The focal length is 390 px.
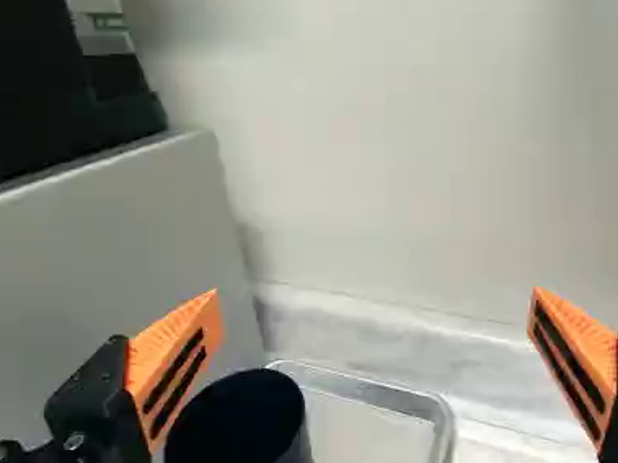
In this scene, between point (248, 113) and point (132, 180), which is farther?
point (248, 113)

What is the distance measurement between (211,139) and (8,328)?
0.207m

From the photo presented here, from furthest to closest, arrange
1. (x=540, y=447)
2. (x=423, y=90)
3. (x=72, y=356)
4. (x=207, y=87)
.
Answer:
(x=207, y=87), (x=540, y=447), (x=423, y=90), (x=72, y=356)

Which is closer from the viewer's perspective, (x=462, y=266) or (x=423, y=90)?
(x=423, y=90)

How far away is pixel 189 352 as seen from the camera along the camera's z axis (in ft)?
0.543

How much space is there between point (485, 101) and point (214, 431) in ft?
1.104

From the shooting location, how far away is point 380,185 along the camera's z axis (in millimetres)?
404

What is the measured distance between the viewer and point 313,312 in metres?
0.497

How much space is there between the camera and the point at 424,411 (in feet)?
1.381

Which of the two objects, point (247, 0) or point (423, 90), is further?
point (247, 0)

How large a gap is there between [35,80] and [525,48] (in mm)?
361

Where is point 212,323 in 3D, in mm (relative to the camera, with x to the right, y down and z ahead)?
(-43, 42, 193)

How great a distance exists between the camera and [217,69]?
17.19 inches

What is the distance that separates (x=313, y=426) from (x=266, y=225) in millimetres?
239

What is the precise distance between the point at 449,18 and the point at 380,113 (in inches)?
4.03

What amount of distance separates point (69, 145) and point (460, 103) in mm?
312

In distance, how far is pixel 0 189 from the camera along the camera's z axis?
262 millimetres

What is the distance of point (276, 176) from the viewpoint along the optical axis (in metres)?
0.465

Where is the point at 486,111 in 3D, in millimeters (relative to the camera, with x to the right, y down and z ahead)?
(157, -106, 320)

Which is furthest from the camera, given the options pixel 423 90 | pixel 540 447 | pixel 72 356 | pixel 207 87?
pixel 207 87

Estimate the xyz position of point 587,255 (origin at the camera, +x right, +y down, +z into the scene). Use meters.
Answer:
(0.260, 0.023, 0.330)

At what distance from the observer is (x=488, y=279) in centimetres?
39.1

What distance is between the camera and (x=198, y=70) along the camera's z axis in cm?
45.0
